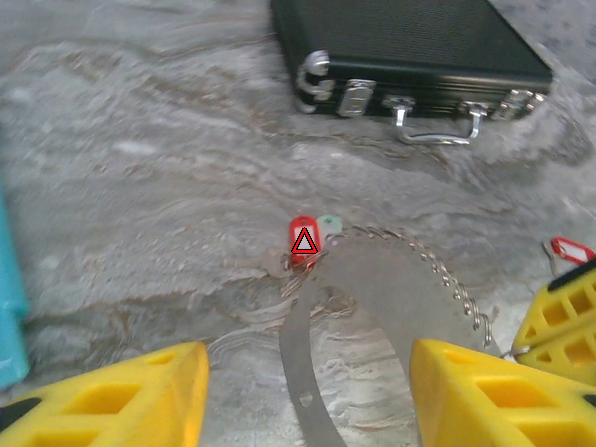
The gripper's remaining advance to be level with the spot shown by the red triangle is 18.3 cm.
